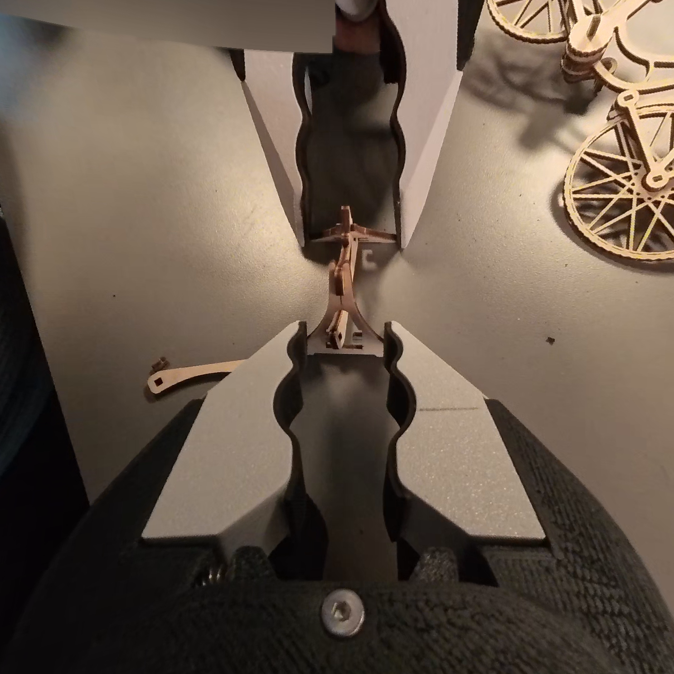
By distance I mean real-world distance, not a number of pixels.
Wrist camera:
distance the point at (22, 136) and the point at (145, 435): 20.2 centimeters
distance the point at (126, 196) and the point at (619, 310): 24.0 centimeters
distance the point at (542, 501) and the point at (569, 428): 8.2 centimeters
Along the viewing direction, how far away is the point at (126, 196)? 20.0 centimeters
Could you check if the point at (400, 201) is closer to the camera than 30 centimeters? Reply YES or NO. YES
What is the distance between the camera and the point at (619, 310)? 14.6 centimeters
